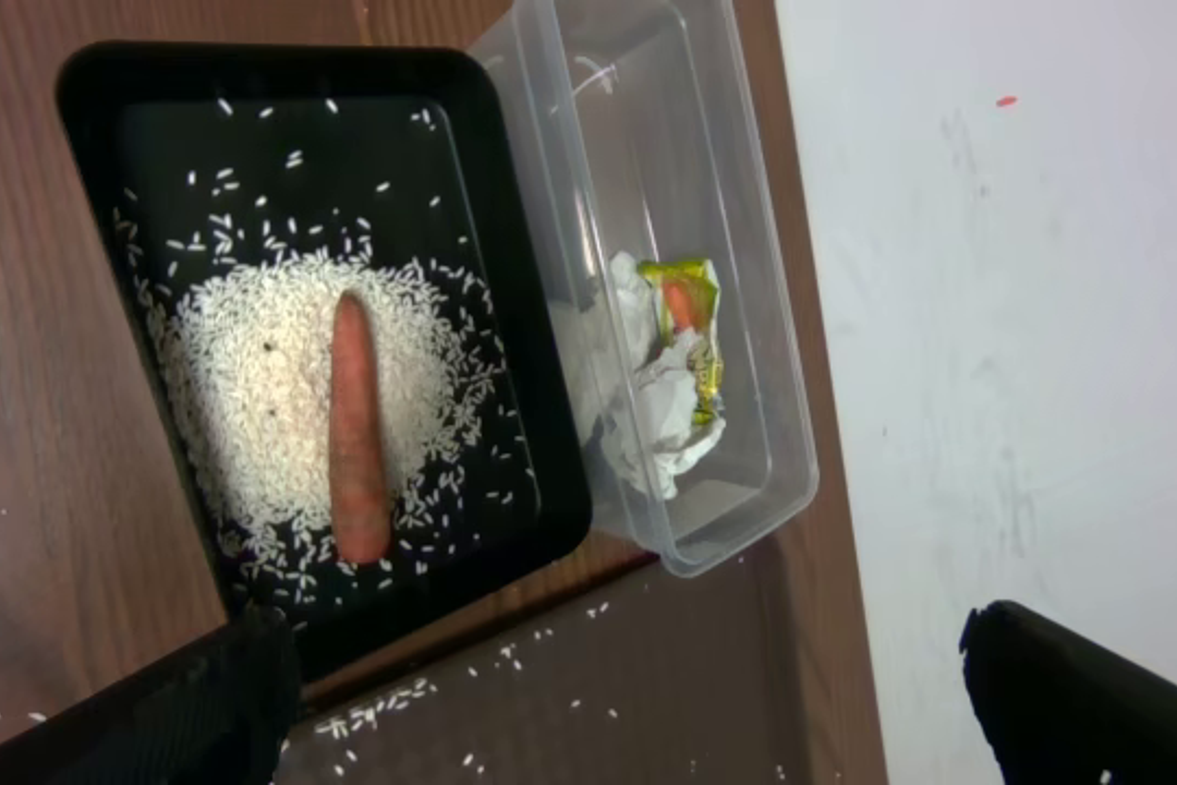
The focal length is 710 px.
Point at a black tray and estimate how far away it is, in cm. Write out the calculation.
Position in the image: (149, 123)
Opposite edges: (260, 47), (438, 615)
Size in the image = sqrt((438 - 260)**2 + (615 - 47)**2) = 595 px
Actual size ~ 27.6 cm
Distance = focal length * actual size / size in the image = 710 * 27.6 / 595 = 32.9 cm
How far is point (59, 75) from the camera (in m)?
0.25
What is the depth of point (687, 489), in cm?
46.0
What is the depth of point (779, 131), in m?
0.57
